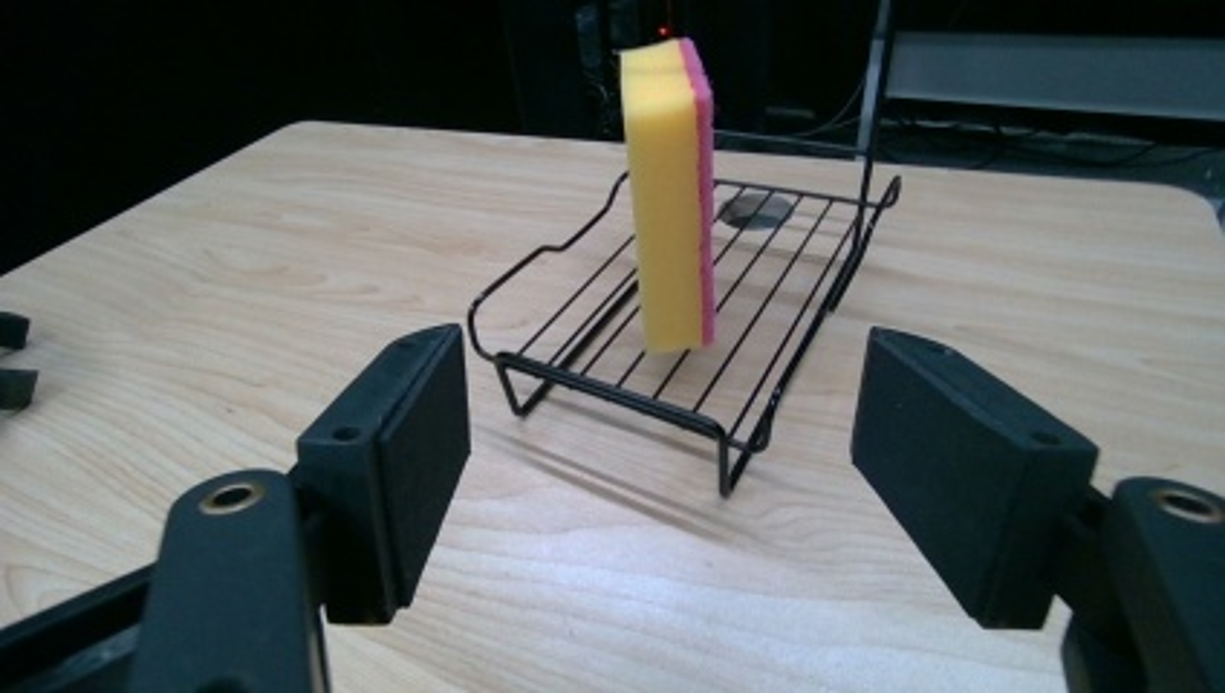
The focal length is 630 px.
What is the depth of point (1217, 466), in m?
0.237
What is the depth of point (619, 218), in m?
0.443
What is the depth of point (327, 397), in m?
0.337
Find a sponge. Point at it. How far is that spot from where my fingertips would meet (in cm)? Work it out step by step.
Where the fingertips would meet: at (661, 382), depth ~ 11.2 cm
Sponge: at (665, 186), depth ~ 22.2 cm
Forward = object depth - fingertip depth = 22.2 - 11.2 = 11.0 cm
Right of the fingertips ~ 1.0 cm
Down from the fingertips ~ -6.3 cm
Distance = sqrt(forward**2 + right**2 + down**2) = sqrt(11.0**2 + 1.0**2 + (-6.3)**2) = 12.7 cm
